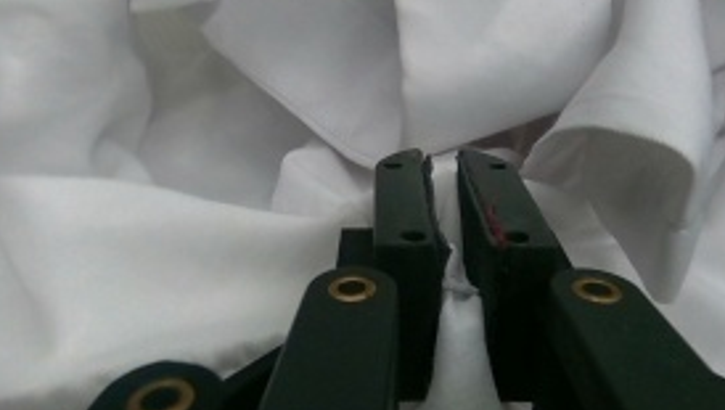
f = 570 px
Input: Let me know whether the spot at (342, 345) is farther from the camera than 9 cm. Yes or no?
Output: no
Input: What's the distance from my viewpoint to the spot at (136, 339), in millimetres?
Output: 91 mm.
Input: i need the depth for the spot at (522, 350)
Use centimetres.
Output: The depth is 7.8 cm.
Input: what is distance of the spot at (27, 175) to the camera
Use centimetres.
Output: 9.6 cm or so.
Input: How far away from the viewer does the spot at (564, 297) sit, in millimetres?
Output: About 68 mm from the camera.
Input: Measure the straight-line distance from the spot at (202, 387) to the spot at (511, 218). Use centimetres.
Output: I get 4.8 cm.
